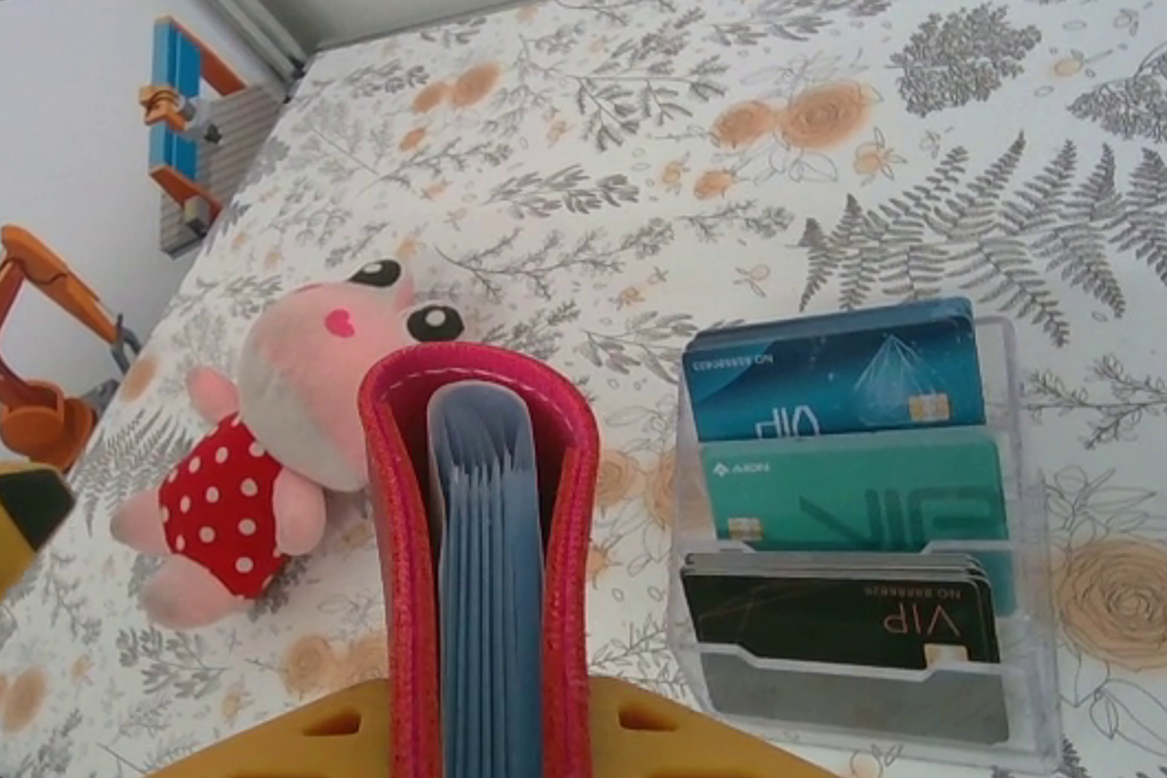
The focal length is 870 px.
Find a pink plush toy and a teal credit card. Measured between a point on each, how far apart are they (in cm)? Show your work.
Pink plush toy: pixel (241, 505), depth ≈ 42.6 cm
Teal credit card: pixel (890, 490), depth ≈ 26.0 cm
Offset in the image plane ≈ 24.3 cm
Depth offset = 42.6 - 26.0 = 16.6 cm
Straight-line distance = √(offset in the image plane² + depth offset²) = √(24.3² + 16.6²) = 29.4 cm
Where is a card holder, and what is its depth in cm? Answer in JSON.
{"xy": [954, 710], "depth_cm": 24.8}
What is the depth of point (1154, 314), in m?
0.290
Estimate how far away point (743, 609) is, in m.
0.276
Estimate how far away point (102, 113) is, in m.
0.721
